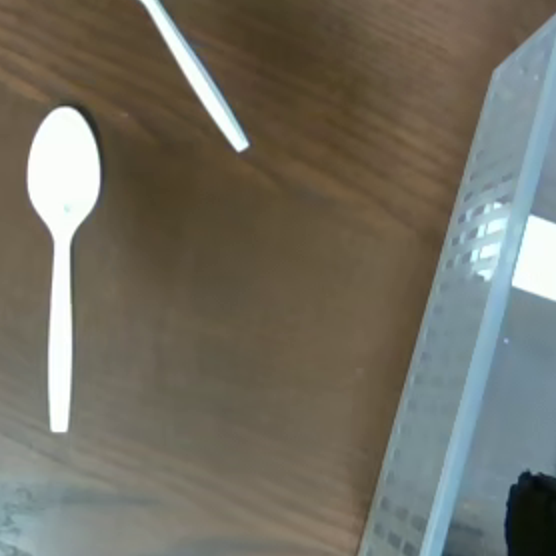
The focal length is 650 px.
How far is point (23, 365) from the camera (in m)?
0.337
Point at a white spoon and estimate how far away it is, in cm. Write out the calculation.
Position in the image: (65, 173)
Opposite edges: (65, 109), (65, 431)
Size in pixels = 431 - 109 = 322 px
Actual size ~ 17.0 cm
Depth = focal length * actual size / size in pixels = 650 * 17.0 / 322 = 34.3 cm
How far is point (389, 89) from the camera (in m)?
0.385
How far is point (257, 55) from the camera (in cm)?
37.5
